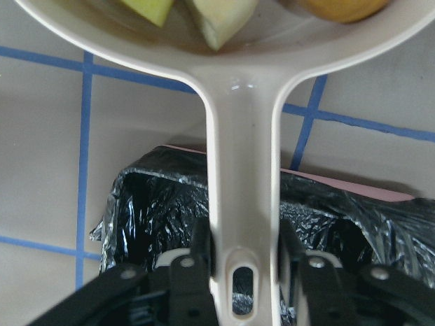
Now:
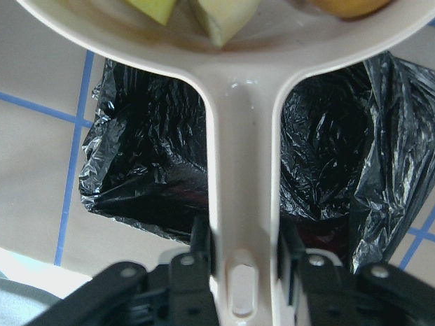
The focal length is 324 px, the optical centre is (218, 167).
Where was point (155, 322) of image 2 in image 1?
on the gripper
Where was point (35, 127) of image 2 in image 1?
[21, 266]
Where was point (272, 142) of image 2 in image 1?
moved
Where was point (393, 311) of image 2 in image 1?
on the gripper
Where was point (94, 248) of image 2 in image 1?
out of view
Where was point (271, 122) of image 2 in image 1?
moved
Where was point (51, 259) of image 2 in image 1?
out of view
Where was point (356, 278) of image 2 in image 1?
on the gripper
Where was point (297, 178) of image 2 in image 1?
hidden
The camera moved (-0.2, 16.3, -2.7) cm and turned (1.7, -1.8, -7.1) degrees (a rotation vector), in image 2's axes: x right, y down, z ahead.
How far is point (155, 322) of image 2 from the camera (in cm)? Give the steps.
Match in image 1: it moves with the camera, so can't triangulate
Estimated depth ≈ 10.4 cm
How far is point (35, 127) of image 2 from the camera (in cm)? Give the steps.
Match in image 1: (21, 266)
Lens distortion: small
Corrected for the turn = (21, 266) rotated by (-1.7, 1.8, 7.1) degrees = (22, 250)
Disparity in y = 250 - 127 = 123 px
Pixels from centre = 250 - 167 = 83 px
Depth = (focal length · move down - pixels from centre · move ahead) / disparity = (324 · 16.3 - 83 · (-2.7)) / 123 = (5281.2 - (-224.1)) / 123 = 5505.3 / 123 = 44.8 cm
